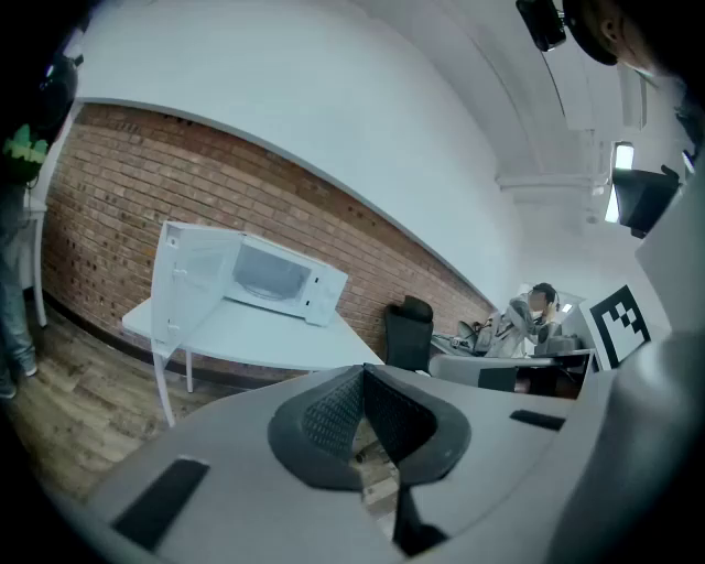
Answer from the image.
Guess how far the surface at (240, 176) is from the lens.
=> It's 0.68 m away.
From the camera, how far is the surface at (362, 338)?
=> It's about 1.28 m away.
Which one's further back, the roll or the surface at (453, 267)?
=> No roll in view, so I can't say.
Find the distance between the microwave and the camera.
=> It's roughly 0.82 m from the lens.
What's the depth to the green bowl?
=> I can't see the green bowl here.
